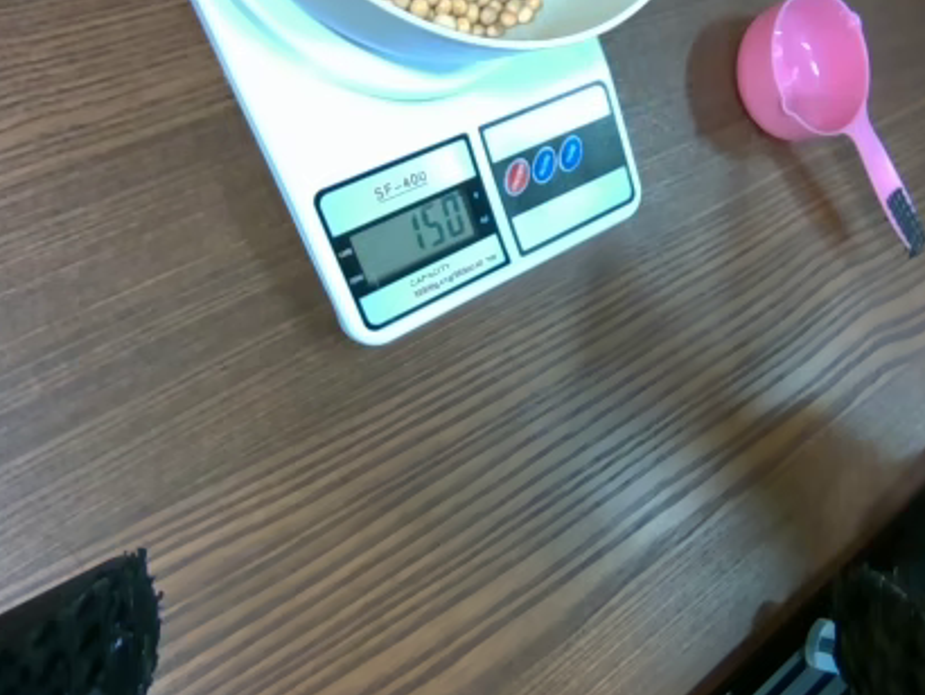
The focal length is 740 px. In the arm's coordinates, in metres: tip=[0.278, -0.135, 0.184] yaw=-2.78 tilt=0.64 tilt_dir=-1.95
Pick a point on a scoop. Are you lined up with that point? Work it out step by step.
Scoop: pixel (806, 80)
Spot straight below the gripper: (271, 433)
Offset right in the picture ≈ 0.273 m
Offset up in the picture ≈ 0.177 m
Picture right, in the arm's axes = (cos(yaw), sin(yaw)) = (cos(-2.78), sin(-2.78)) = (-0.935, -0.354)
Picture up, in the arm's axes = (-sin(yaw), cos(yaw)) = (0.354, -0.935)
Move = offset right · picture right + offset up · picture up = 0.273 · (-0.935, -0.354) + 0.177 · (0.354, -0.935) = (-0.193, -0.262) m
Goal = tip + move = (0.278, -0.135) + (-0.193, -0.262) = (0.085, -0.397) m
Distance to move = √((-0.193)² + (-0.262)²) = 0.325 m
Lined up (within 0.02 m)? 0.325 ≥ 0.02, so no
